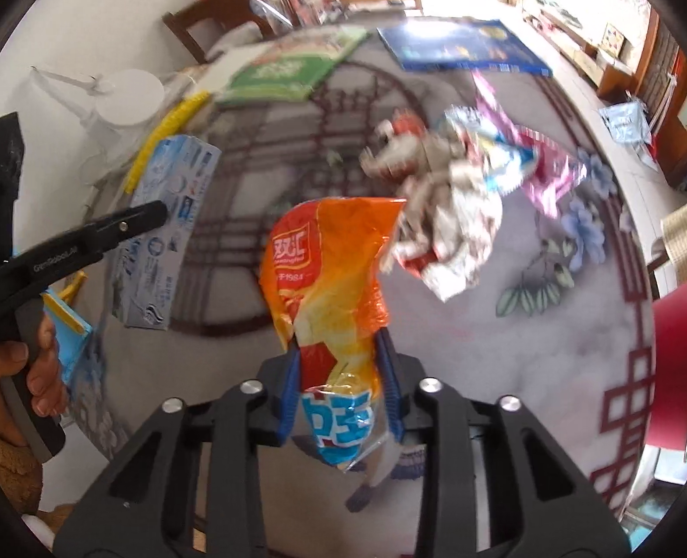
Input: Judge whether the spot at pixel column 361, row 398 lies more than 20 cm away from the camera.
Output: Nope
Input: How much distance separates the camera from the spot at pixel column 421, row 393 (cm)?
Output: Roughly 7.6 cm from the viewpoint.
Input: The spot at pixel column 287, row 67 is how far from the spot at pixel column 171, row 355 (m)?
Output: It's about 0.415 m.
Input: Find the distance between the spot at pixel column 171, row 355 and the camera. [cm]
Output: Looks like 21.4 cm.
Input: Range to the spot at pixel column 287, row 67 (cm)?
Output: Roughly 31.1 cm from the viewpoint.
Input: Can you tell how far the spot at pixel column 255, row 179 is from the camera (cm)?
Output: The camera is 25.5 cm from the spot at pixel column 255, row 179.
